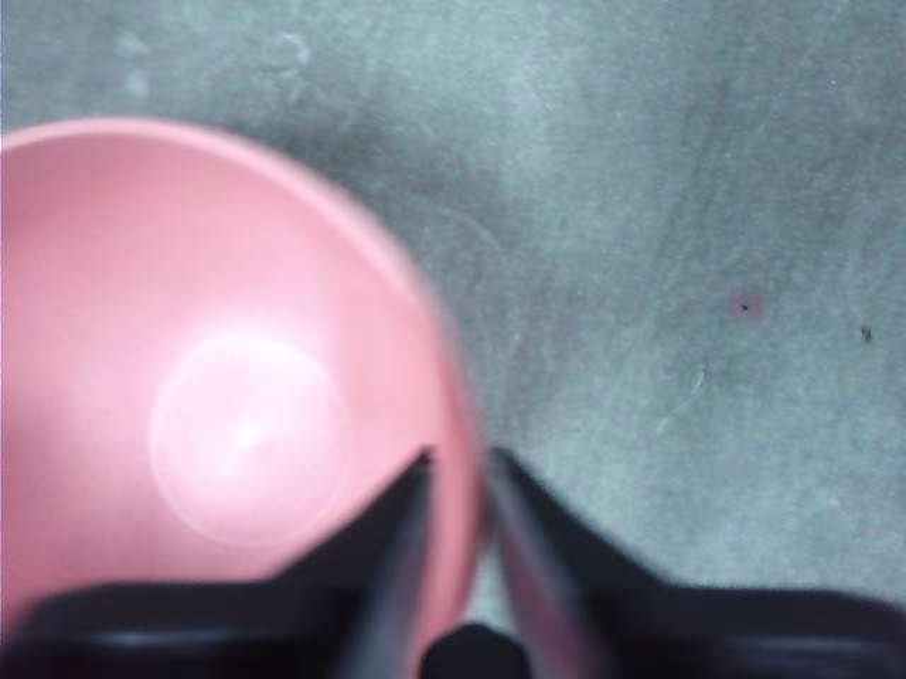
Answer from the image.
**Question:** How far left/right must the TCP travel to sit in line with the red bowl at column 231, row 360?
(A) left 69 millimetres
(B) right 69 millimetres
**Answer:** A

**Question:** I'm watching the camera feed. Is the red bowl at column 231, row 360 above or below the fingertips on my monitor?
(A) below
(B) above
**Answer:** B

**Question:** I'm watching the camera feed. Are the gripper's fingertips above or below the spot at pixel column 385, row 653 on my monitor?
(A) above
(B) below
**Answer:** A

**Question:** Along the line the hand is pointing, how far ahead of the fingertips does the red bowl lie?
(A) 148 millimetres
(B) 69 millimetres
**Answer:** B

